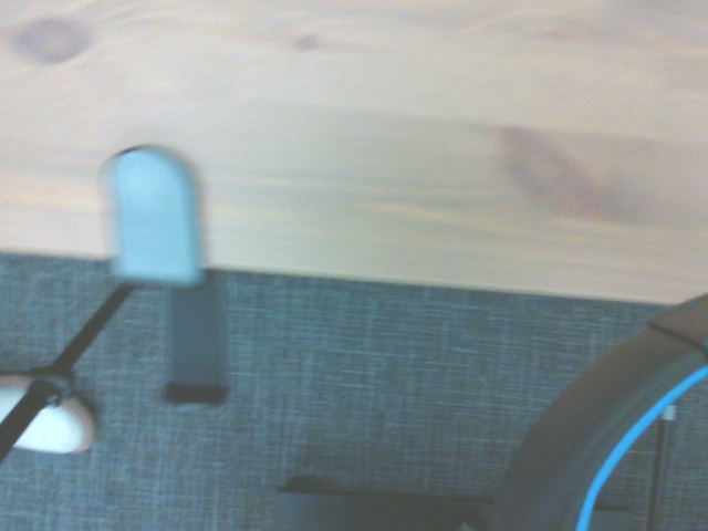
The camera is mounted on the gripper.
[request] Camera-to-point at (371,117) range (meters)? Leave out the unit.
[reply] 0.343
[request] the depth at the point at (520,310) (meters)? Leave out the unit.
[reply] 1.150
[request] What's the range from the camera to the point at (238,426) (meters)? Leave out the unit.
[reply] 1.144
